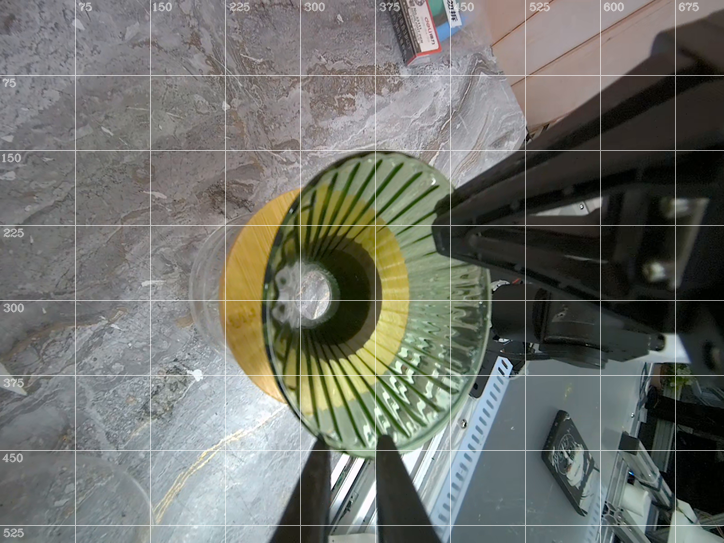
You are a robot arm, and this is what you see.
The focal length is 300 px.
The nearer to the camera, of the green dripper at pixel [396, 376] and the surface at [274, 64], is the green dripper at pixel [396, 376].
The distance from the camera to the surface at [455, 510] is 339 millimeters.
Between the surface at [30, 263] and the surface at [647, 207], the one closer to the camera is the surface at [647, 207].
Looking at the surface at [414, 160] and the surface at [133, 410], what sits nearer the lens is the surface at [414, 160].
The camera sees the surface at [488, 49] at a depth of 409 millimeters.
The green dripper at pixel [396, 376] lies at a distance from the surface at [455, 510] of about 304 millimeters.
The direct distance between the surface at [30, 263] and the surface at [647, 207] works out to 281 millimeters.
